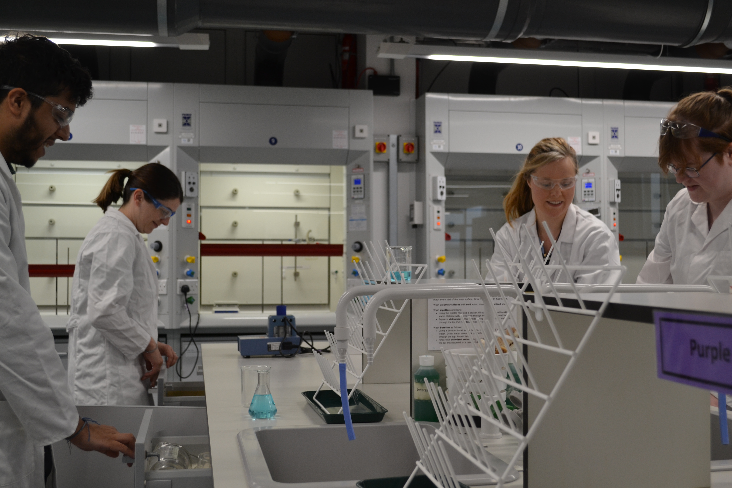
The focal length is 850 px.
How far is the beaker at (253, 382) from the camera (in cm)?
213.1
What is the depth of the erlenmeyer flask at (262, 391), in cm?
193.3
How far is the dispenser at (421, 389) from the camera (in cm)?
188.1
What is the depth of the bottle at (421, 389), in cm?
188.1
